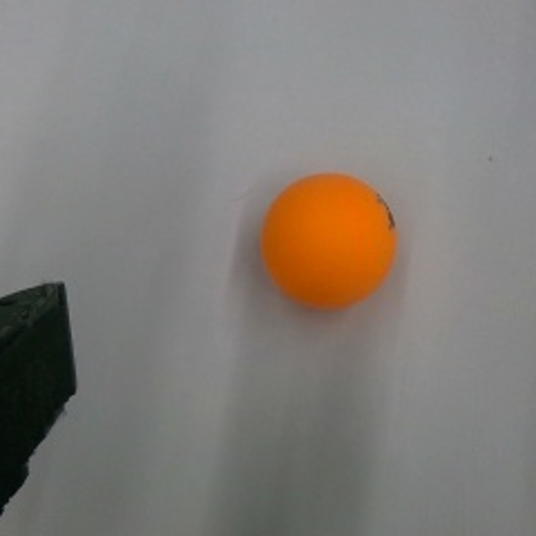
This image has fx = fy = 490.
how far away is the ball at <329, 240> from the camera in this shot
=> Somewhere near 13.3 cm.
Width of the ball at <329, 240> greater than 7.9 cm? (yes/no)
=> no
